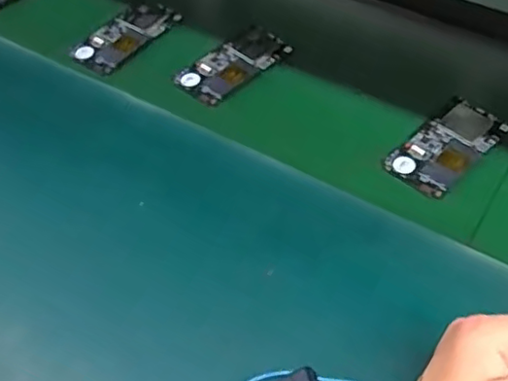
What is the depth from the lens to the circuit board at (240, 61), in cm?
65.9
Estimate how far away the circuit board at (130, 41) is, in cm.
69.1
